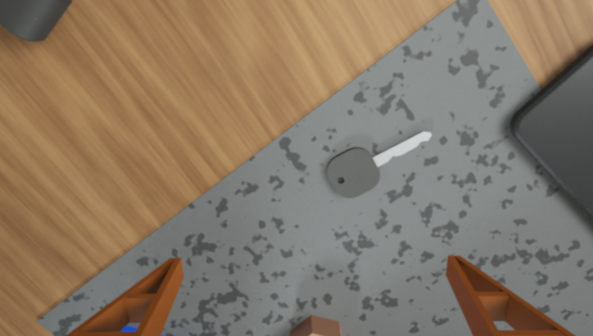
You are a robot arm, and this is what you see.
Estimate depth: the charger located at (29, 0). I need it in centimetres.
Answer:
19.2 centimetres
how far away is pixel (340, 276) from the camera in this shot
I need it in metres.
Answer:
0.269 metres
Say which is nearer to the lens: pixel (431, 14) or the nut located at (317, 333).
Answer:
pixel (431, 14)
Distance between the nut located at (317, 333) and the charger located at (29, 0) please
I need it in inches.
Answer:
9.0 inches
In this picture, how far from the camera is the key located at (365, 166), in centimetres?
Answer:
24.1 centimetres
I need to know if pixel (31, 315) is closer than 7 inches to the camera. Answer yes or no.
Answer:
no
